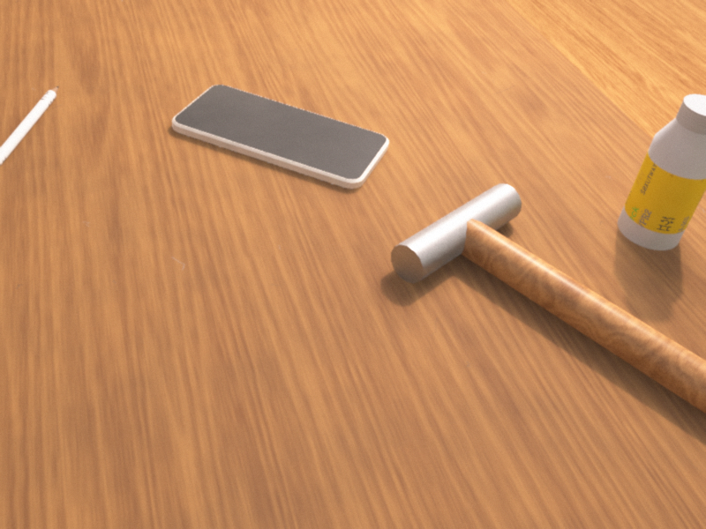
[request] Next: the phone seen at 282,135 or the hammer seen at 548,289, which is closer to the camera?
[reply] The hammer.
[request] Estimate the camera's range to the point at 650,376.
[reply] 17.8 in.
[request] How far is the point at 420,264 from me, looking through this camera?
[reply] 19.0 in.
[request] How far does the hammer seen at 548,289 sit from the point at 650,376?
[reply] 3.0 in.
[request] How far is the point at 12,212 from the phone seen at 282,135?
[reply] 7.9 in.
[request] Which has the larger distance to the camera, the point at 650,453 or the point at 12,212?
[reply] The point at 12,212.
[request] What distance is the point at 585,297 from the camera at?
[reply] 18.5 in.
